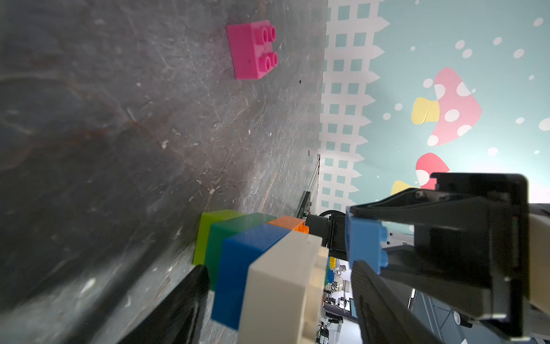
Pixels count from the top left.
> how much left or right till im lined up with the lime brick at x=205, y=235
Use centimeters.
left by 4.6
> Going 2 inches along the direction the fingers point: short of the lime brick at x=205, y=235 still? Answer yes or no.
no
